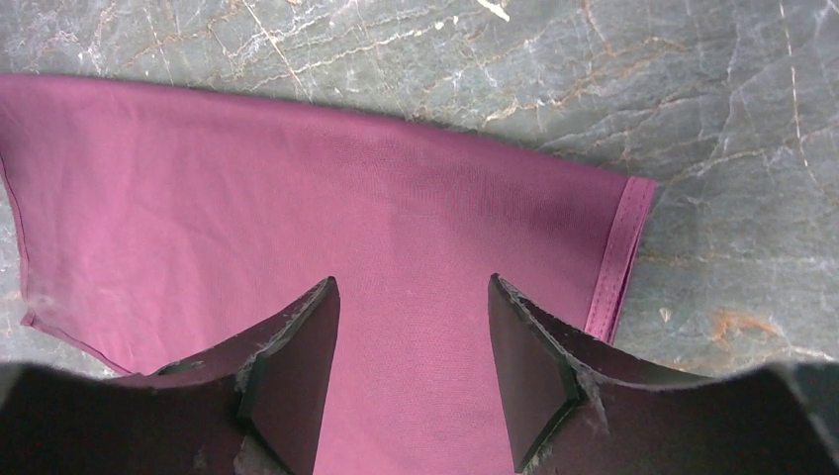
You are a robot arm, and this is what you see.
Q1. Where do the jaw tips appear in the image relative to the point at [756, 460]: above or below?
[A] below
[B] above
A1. B

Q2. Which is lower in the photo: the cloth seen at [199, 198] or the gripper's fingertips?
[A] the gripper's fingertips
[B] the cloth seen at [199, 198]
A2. A

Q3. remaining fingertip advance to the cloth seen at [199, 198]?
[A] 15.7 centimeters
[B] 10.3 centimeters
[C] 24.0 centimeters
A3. B

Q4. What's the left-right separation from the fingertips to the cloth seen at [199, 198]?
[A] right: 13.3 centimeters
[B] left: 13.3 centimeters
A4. B

